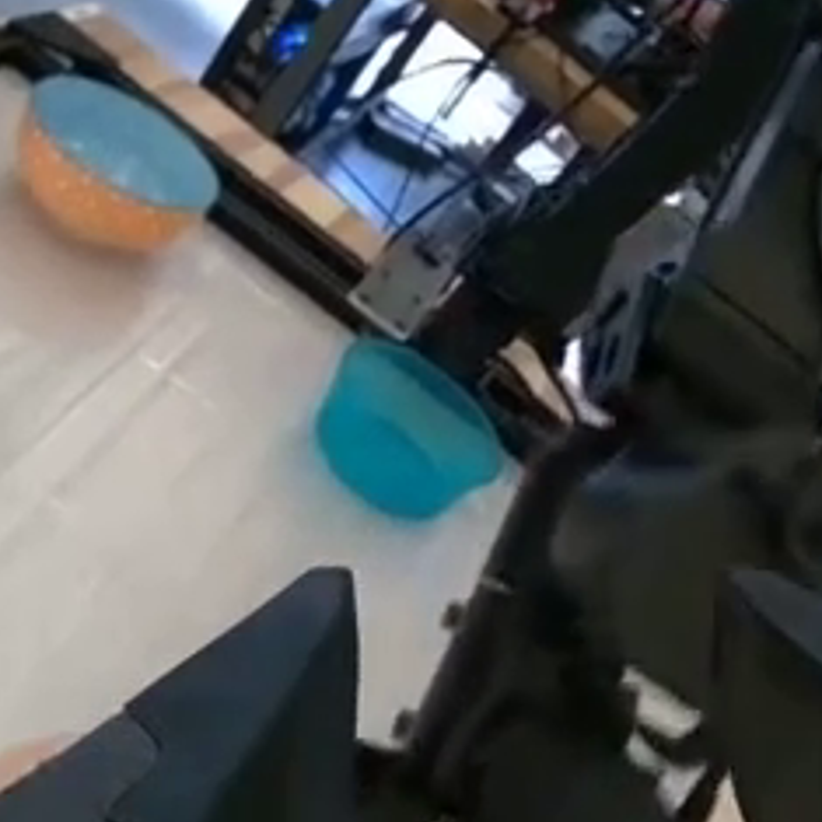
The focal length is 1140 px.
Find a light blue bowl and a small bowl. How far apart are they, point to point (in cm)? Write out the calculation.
Light blue bowl: pixel (407, 438), depth ≈ 63.7 cm
Small bowl: pixel (120, 176), depth ≈ 62.8 cm
Difference across the image ≈ 21.6 cm
Depth difference = 63.7 − 62.8 = 0.9 cm
Distance = √(difference across the image² + depth difference²) = √(21.6² + 0.9²) = 21.6 cm
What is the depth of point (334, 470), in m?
0.658
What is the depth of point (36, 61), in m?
0.751
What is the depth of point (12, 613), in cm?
44.9
